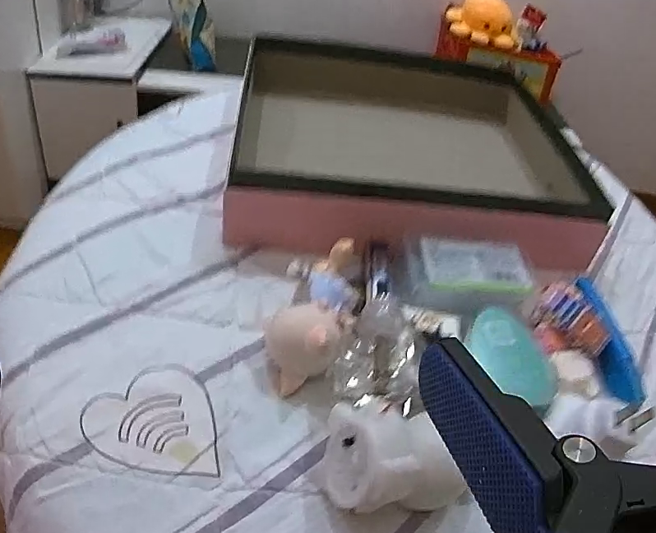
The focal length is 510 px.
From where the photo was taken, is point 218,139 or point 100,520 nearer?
point 100,520

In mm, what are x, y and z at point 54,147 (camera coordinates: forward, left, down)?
(1192, 728, -313)

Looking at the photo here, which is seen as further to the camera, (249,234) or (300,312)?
(249,234)

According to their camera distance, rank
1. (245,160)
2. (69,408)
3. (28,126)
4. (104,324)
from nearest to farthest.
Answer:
1. (69,408)
2. (104,324)
3. (245,160)
4. (28,126)

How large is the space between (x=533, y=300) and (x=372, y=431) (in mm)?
152

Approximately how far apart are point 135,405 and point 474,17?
49.86 inches

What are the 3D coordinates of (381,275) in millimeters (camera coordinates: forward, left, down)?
(306, -33, 6)

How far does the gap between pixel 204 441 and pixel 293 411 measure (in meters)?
0.047

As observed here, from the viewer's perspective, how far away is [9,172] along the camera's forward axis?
42.32 inches

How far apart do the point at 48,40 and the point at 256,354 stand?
125.8cm

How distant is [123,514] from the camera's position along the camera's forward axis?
0.193 m

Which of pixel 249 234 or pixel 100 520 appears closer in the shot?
pixel 100 520

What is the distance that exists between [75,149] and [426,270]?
1197 mm

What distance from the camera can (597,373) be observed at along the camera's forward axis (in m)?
0.295

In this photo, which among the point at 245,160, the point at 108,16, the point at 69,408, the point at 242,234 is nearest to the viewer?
the point at 69,408

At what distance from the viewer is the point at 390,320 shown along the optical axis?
262 millimetres

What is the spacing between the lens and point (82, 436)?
0.212 meters

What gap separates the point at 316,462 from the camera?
9.06 inches

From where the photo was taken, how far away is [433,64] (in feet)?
1.575

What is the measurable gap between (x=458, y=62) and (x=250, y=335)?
364 millimetres

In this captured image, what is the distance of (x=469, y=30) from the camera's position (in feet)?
3.880

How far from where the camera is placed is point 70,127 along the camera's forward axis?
1.150 meters

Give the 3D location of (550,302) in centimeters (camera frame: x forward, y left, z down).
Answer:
(29.5, -14.0, 2.5)
